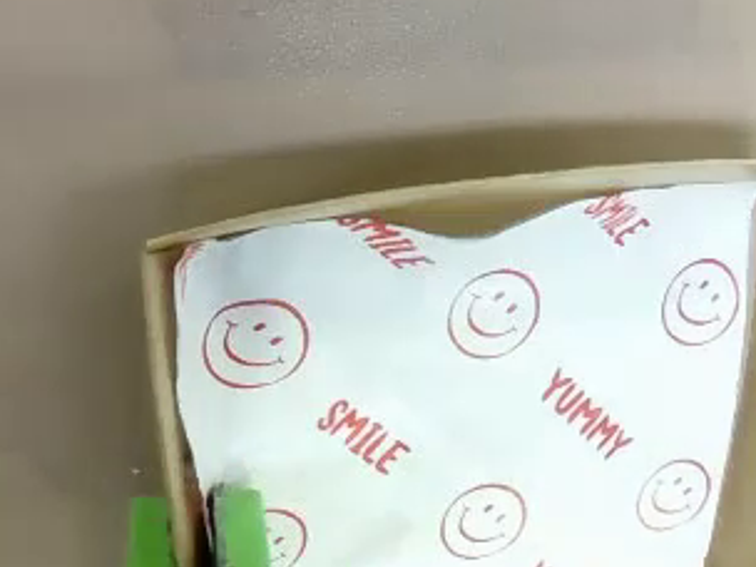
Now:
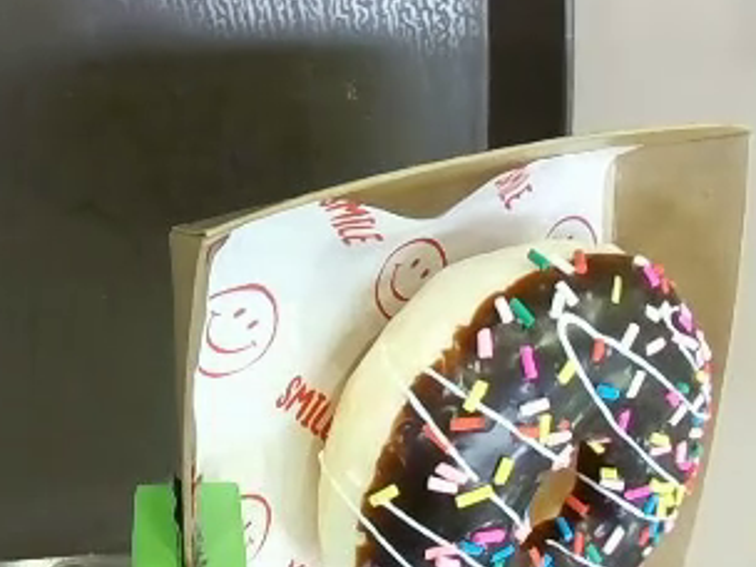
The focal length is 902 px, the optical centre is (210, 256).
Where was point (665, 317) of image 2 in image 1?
out of view
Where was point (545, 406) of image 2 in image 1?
out of view
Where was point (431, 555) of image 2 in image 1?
out of view
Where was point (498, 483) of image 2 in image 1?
out of view
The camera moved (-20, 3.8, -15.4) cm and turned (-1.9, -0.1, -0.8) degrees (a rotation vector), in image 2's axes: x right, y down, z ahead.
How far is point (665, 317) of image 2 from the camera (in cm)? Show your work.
In image 1: out of view, so can't triangulate
Depth by eye ≈ 16.6 cm
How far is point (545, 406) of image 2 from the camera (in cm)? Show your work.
In image 1: out of view, so can't triangulate
Depth by eye ≈ 16.0 cm
